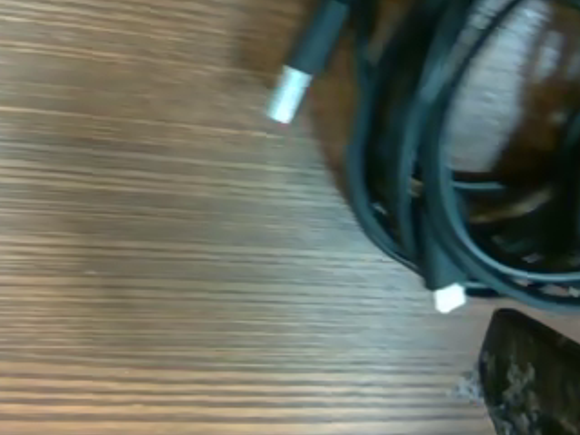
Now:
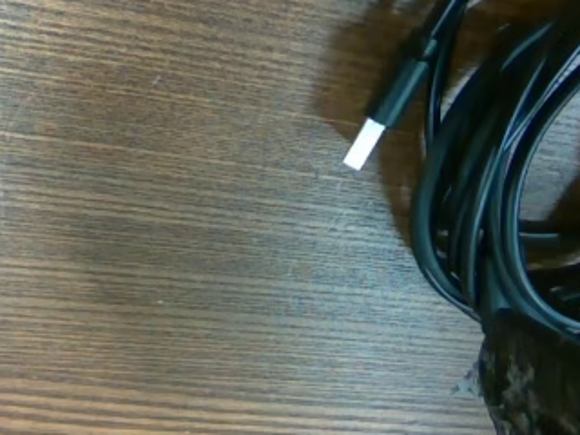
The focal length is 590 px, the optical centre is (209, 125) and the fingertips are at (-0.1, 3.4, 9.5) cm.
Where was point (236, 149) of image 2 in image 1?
[159, 107]
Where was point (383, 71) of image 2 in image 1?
[303, 18]
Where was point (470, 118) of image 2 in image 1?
[397, 64]
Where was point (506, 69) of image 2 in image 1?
[428, 12]
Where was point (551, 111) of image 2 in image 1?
[477, 56]
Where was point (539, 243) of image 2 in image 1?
[483, 195]
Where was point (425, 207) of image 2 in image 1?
[356, 163]
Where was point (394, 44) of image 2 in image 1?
out of view
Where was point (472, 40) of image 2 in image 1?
out of view
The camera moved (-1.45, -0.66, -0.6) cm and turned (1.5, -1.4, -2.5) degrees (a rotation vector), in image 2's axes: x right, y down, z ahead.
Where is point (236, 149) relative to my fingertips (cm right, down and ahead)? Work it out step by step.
Same point in image 1: (159, 107)
Lens distortion: small
With the camera's turn undone = (159, 107) rotated by (-1.5, 1.4, 2.5) degrees = (174, 121)
Parallax in x = 174 - 236 = -62 px
Pixels from centre = 174 - 209 = -35 px
Depth = (focal length × move right - pixels from centre × move ahead) / parallax = (590 × (-1.45) - (-35) × (-0.6)) / (-62) = (-855.5 - 21) / (-62) = -876.5 / (-62) = 14.1 cm
Right of the camera = (x - centre x) × depth / focal length = (236 - 209) × 14.1 / 590 = 0.6 cm
Down from the camera = (y - centre y) × depth / focal length = (149 - 125) × 14.1 / 590 = 0.6 cm
Offset = (right, down, depth) - fingertips = (0.6, 0.6, 14.1) - (-0.1, 3.4, 9.5) = (0.7, -2.8, 4.6) cm
Between the fingers? no
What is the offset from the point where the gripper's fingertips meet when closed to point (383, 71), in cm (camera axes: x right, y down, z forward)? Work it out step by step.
Same point in image 1: (303, 18)
Lens distortion: small
With the camera's turn undone = (303, 18) rotated by (-1.5, 1.4, 2.5) degrees = (322, 38)
Parallax in x = 322 - 383 = -61 px
Pixels from centre = 322 - 209 = 113 px
Depth = (focal length × move right - pixels from centre × move ahead) / parallax = (590 × (-1.45) - 113 × (-0.6)) / (-61) = (-855.5 - (-67.8)) / (-61) = -787.7 / (-61) = 12.9 cm
Right of the camera = (x - centre x) × depth / focal length = (383 - 209) × 12.9 / 590 = 3.8 cm
Down from the camera = (y - centre y) × depth / focal length = (71 - 125) × 12.9 / 590 = -1.2 cm
Offset = (right, down, depth) - fingertips = (3.8, -1.2, 12.9) - (-0.1, 3.4, 9.5) = (3.9, -4.6, 3.4) cm
Between the fingers? no
